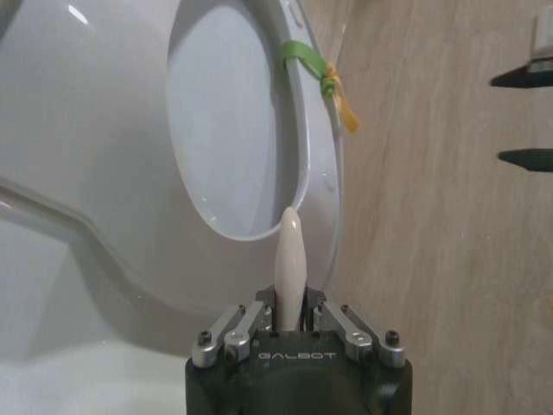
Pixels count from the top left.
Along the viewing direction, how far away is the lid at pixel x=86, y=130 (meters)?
around 0.211 metres
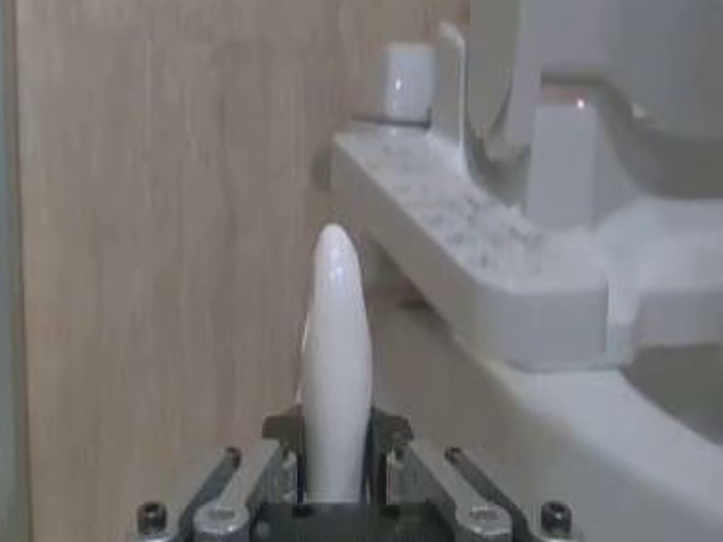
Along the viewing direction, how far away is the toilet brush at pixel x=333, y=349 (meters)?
around 0.183 metres
